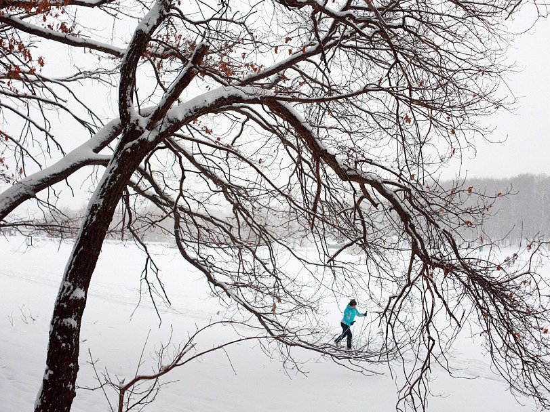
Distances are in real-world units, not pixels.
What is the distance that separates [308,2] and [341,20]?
1.20 ft

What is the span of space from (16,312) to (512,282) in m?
17.0

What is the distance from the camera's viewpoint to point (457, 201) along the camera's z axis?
5.20m

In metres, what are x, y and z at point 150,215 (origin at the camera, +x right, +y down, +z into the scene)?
(-2.35, 0.18, 8.36)

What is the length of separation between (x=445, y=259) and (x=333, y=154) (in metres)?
1.67

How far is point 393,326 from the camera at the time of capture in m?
4.39

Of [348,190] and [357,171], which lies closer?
[357,171]

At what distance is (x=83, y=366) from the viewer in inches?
396

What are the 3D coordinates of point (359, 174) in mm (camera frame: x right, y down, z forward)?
(933, -350, 4847)

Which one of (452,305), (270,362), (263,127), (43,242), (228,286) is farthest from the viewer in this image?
(43,242)

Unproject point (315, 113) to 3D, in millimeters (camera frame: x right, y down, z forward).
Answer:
(625, -1418, 6716)

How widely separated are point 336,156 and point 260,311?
13.5 ft

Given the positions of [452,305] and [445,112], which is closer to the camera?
[445,112]

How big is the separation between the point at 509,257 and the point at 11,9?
631 centimetres

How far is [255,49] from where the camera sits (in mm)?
5775

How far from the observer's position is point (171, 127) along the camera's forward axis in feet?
14.3

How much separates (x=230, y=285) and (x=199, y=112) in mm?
3494

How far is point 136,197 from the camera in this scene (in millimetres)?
8060

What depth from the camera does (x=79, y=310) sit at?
13.0 feet

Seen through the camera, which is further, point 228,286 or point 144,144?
point 228,286

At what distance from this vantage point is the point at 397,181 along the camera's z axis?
5006 millimetres

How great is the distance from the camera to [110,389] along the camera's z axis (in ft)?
27.2

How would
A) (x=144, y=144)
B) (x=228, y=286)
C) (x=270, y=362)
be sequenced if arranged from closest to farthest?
1. (x=144, y=144)
2. (x=228, y=286)
3. (x=270, y=362)
